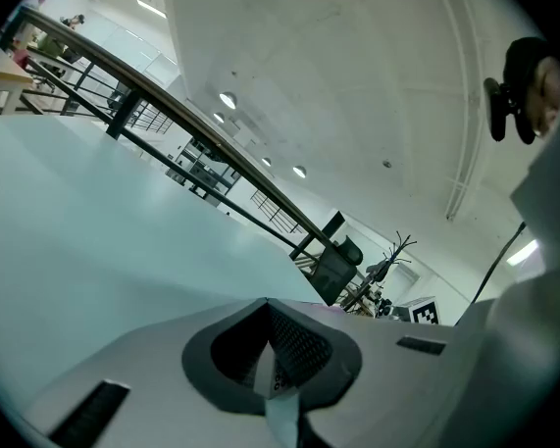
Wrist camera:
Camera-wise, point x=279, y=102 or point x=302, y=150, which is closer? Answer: point x=279, y=102
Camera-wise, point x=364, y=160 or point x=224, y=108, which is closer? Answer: point x=364, y=160
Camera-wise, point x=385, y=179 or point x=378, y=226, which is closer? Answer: point x=385, y=179
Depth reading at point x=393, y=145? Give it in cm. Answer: 253
